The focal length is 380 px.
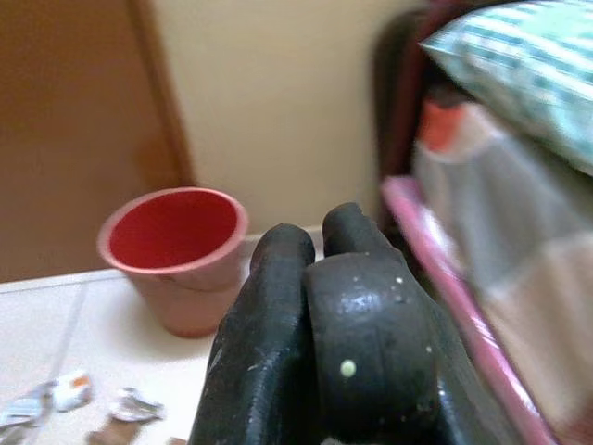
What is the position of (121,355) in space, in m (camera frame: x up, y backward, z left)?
(-0.325, -0.896, 0.409)

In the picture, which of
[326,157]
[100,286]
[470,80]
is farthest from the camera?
[100,286]

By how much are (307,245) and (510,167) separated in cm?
49.9

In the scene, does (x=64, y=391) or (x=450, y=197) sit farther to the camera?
(x=64, y=391)

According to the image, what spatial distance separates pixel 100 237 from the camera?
1018 millimetres

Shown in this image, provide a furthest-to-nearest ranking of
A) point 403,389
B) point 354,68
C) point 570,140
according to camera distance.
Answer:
point 354,68
point 570,140
point 403,389

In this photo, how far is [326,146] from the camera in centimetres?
91.7

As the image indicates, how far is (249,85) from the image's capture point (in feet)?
2.64

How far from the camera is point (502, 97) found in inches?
20.00

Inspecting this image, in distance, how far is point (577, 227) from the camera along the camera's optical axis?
41.1cm

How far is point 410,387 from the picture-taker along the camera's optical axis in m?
0.07

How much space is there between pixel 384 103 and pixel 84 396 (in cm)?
90.3

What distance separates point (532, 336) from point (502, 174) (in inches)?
8.15

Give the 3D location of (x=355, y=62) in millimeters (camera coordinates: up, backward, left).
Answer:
(322, -801, -124)

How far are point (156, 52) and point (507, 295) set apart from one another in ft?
2.39

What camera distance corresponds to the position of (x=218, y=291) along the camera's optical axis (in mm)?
836

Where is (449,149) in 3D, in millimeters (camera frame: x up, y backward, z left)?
(110, -627, -252)

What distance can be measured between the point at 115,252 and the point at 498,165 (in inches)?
28.56

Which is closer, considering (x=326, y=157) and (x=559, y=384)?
(x=559, y=384)

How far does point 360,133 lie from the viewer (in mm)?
903

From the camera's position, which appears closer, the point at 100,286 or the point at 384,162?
the point at 384,162

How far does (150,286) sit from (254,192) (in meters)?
0.35

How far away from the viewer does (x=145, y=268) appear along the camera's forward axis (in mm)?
909
